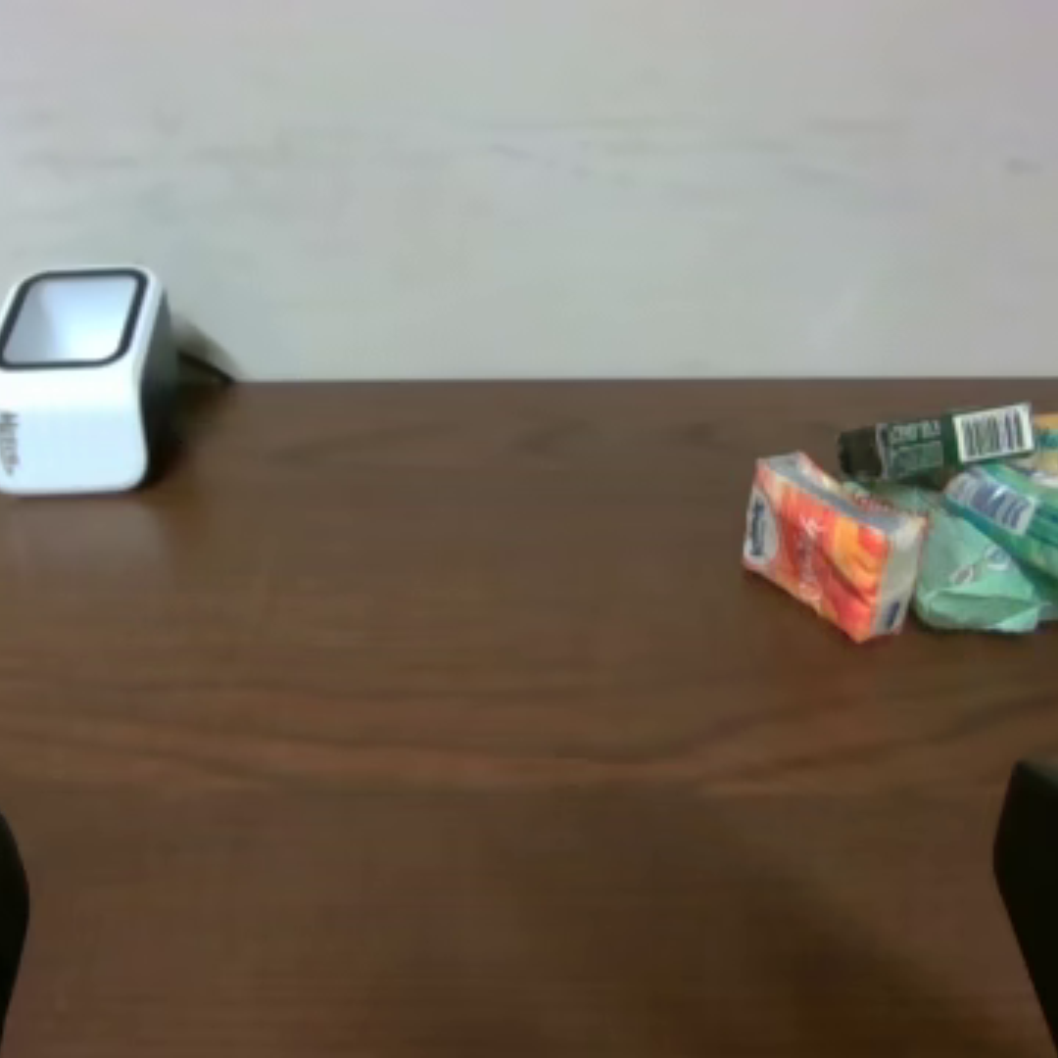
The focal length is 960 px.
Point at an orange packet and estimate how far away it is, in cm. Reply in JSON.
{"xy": [830, 542], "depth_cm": 36.8}
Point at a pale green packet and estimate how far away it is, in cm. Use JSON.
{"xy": [980, 592], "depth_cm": 36.9}
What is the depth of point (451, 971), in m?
0.26
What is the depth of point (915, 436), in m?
0.40
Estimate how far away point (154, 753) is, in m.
0.34
